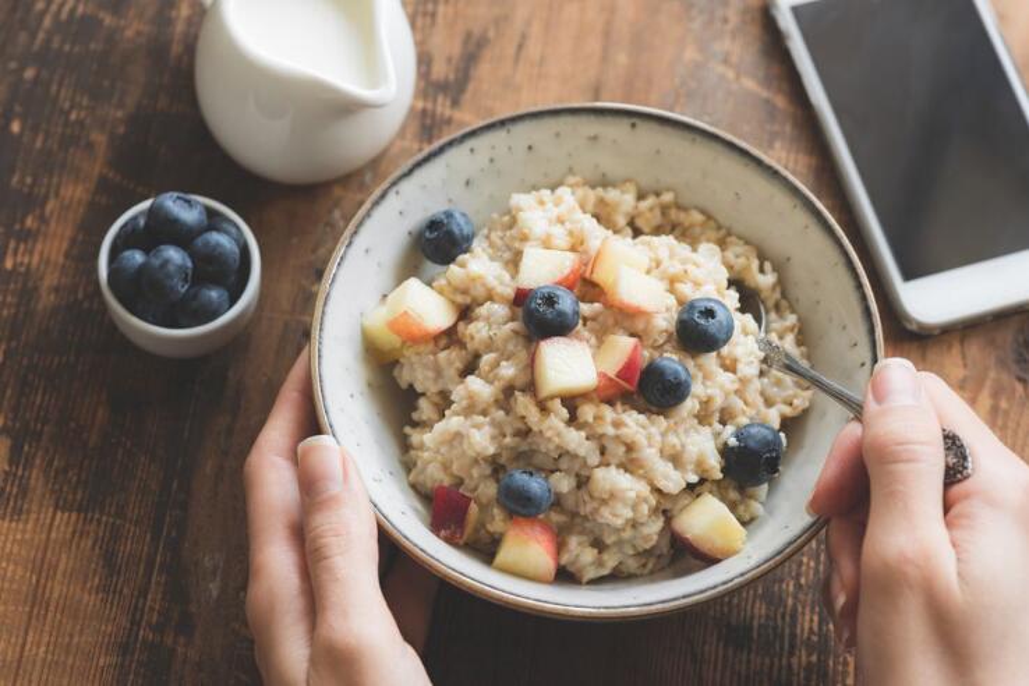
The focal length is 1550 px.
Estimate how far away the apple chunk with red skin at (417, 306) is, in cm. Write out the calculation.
Edge pixels: (394, 289), (440, 334)
Real size ≈ 2.0 cm
Size in pixels = √((440 - 394)² + (334 - 289)²) = 64 px
Distance = focal length · real size / size in pixels = 1550 · 2.0 / 64 = 48.4 cm
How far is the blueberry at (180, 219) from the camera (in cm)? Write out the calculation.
Edge pixels: (145, 219), (208, 219)
Real size ≈ 2.1 cm
Size in pixels = 208 - 145 = 63 px
Distance = focal length · real size / size in pixels = 1550 · 2.1 / 63 = 51.7 cm
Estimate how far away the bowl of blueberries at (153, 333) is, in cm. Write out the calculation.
Edge pixels: (97, 275), (260, 275)
Real size ≈ 5.5 cm
Size in pixels = 260 - 97 = 163 px
Distance = focal length · real size / size in pixels = 1550 · 5.5 / 163 = 52.3 cm
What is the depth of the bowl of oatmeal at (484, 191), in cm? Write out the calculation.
Edge pixels: (311, 354), (883, 354)
Real size ≈ 18.0 cm
Size in pixels = 883 - 311 = 572 px
Distance = focal length · real size / size in pixels = 1550 · 18.0 / 572 = 48.8 cm
